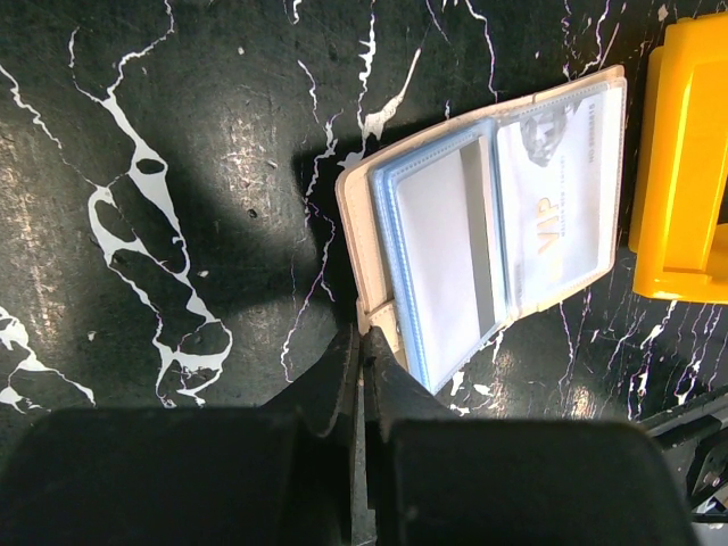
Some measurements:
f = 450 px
depth at the surface at (3, 140):
0.114 m
the surface at (614, 35) → the surface at (238, 340) length:
0.203 m
true distance the surface at (3, 140) to the surface at (47, 191):
0.015 m
